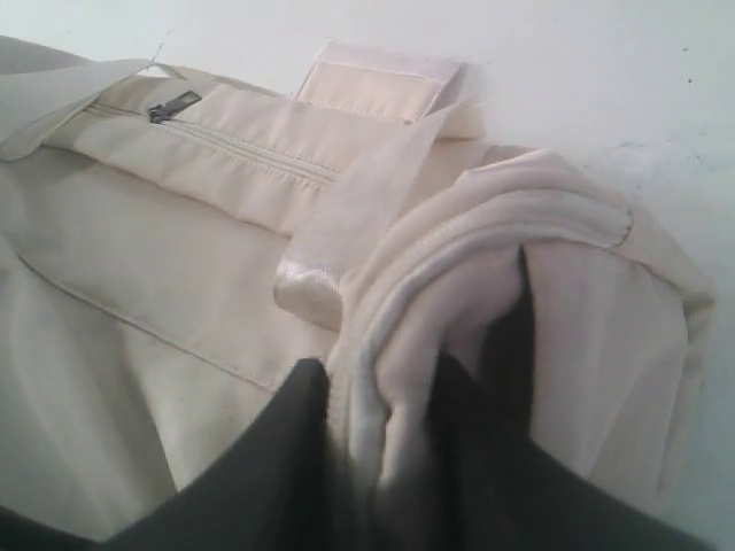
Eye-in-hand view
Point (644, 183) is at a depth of 0.322 meters.
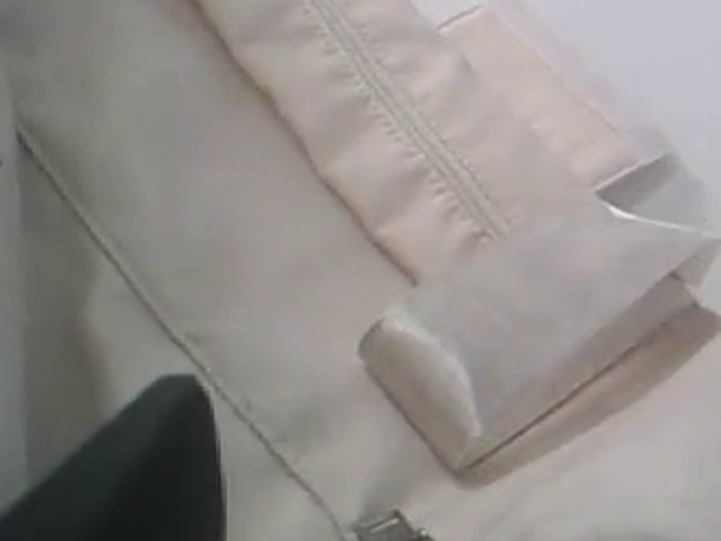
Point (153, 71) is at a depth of 0.340 meters.
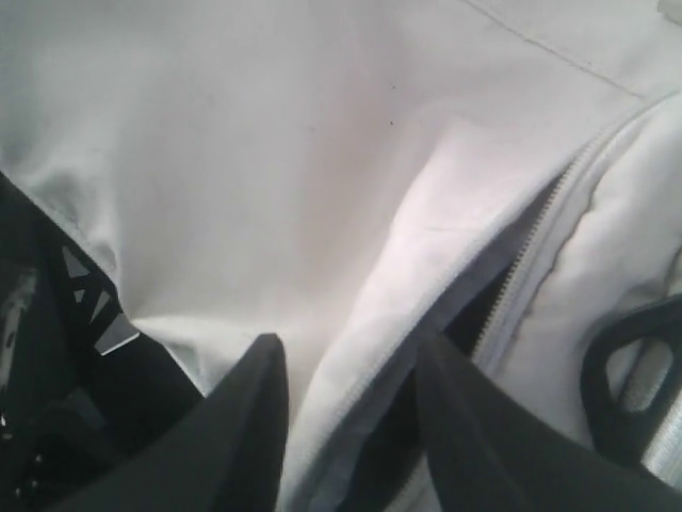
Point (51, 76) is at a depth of 0.296 meters.
